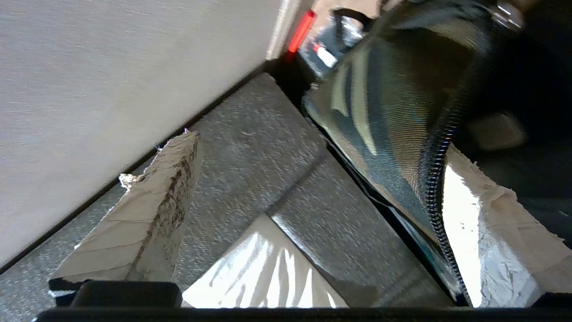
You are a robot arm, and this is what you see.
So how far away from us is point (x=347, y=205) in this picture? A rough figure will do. Roughly 71 cm
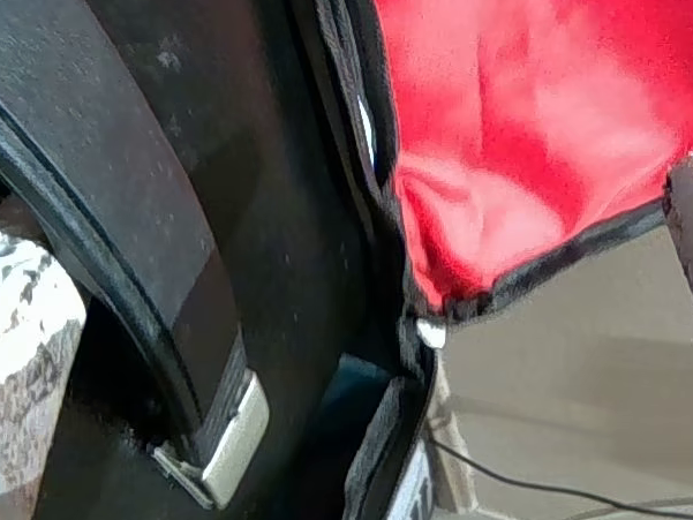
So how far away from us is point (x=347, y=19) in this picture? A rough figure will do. Roughly 17 cm
